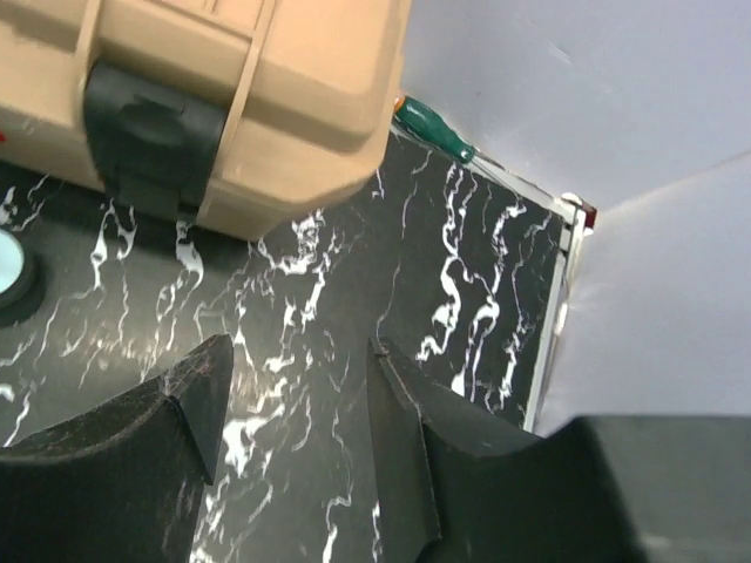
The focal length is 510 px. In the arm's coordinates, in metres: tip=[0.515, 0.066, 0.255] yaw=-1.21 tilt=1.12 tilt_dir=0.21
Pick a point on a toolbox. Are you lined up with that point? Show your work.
Toolbox: pixel (198, 106)
Where the gripper would land, going straight down: (213, 379)
Offset right in the image ≈ -0.030 m
Offset up in the image ≈ 0.090 m
Image right, in the arm's axes = (cos(yaw), sin(yaw)) = (cos(-1.21), sin(-1.21)) = (0.353, -0.936)
Image up, in the arm's axes = (-sin(yaw), cos(yaw)) = (0.936, 0.353)
Move = offset right * image right + offset up * image up = -0.030 * (0.353, -0.936) + 0.090 * (0.936, 0.353) = (0.074, 0.060) m
Goal = tip + move = (0.515, 0.066) + (0.074, 0.060) = (0.589, 0.126) m
Length of the move = sqrt(0.074^2 + 0.060^2) = 0.095 m
Lined up (within 0.02 m)? 0.095 >= 0.02, so no
